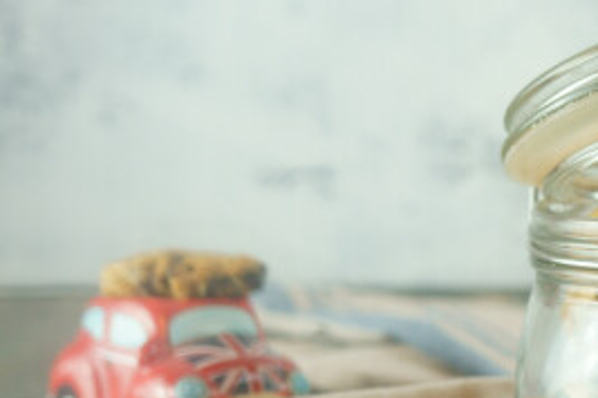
The estimated depth of the red toy car from the camera is 709 mm.
